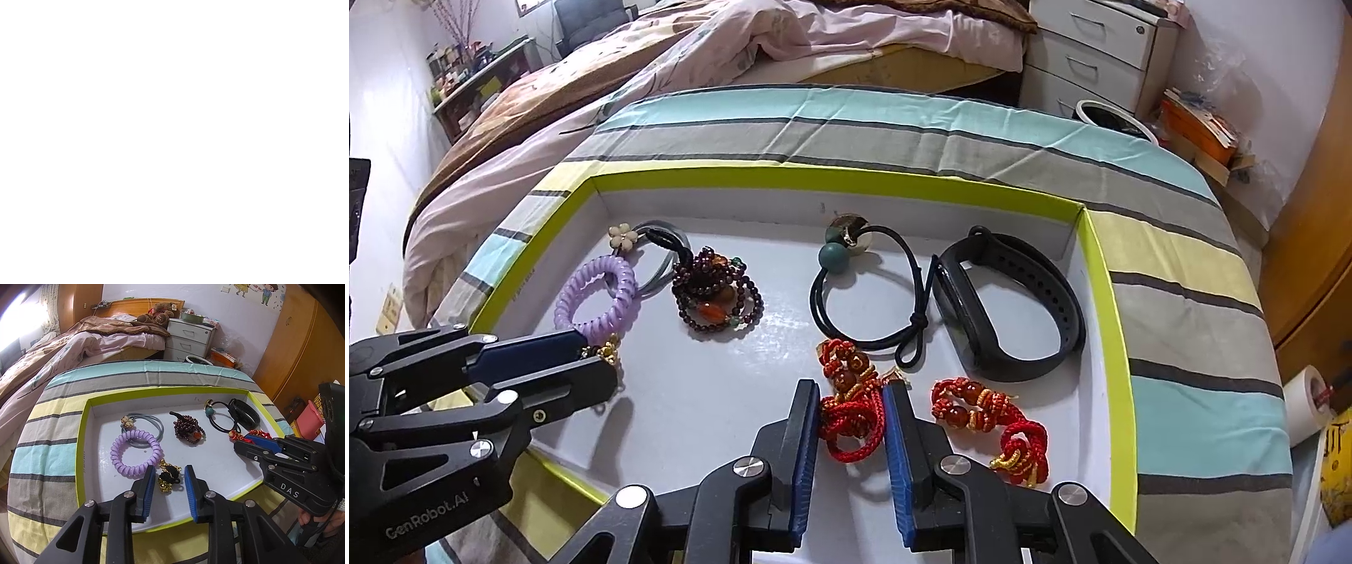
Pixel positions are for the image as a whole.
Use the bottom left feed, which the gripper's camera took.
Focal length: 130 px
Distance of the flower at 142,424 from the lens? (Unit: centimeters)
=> 16.7 centimetres
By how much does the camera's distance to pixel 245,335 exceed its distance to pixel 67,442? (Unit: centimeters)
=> 86.9 centimetres
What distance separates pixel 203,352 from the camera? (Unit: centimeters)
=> 100.5 centimetres
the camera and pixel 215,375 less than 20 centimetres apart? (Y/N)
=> N
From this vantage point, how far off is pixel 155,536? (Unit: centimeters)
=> 9.6 centimetres
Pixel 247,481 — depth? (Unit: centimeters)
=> 14.1 centimetres
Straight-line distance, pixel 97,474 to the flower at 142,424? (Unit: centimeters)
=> 8.4 centimetres
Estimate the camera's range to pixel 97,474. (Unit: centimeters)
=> 11.9 centimetres
